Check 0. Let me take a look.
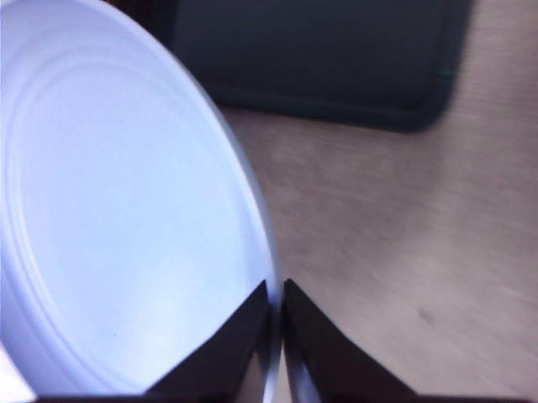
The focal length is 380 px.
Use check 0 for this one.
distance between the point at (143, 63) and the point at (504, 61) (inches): 8.5
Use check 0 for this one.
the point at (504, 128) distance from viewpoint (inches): 9.0
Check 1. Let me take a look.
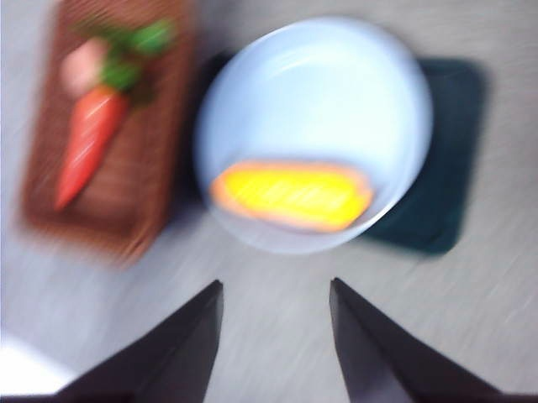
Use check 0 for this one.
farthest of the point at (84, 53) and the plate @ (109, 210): plate @ (109, 210)
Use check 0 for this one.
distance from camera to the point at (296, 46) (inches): 10.7
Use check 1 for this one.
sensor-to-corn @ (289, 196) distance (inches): 12.0
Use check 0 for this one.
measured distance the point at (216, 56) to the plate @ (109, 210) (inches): 6.5
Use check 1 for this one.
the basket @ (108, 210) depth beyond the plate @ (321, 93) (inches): 3.1
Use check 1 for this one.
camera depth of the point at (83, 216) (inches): 16.8
